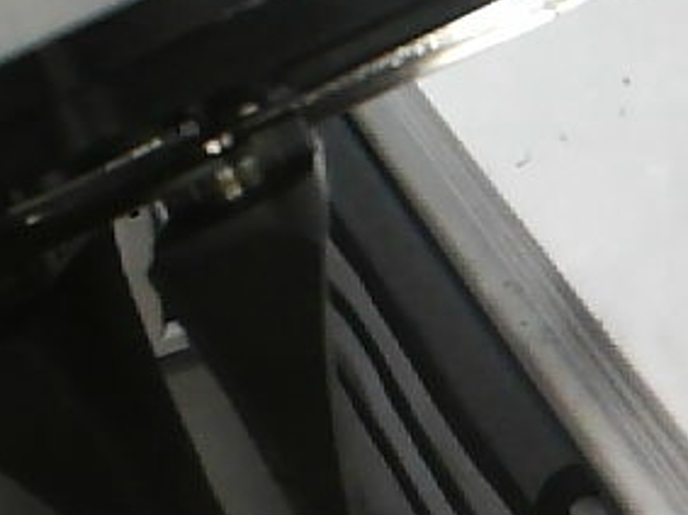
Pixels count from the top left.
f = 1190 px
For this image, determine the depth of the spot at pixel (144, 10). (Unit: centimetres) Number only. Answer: 14.1
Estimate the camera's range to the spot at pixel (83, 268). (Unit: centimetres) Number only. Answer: 16.9
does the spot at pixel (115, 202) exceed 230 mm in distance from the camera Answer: no
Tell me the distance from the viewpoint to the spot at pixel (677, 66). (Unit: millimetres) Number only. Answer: 282
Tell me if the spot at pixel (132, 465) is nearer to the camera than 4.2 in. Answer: no
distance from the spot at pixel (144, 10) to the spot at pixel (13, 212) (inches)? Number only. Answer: 1.1
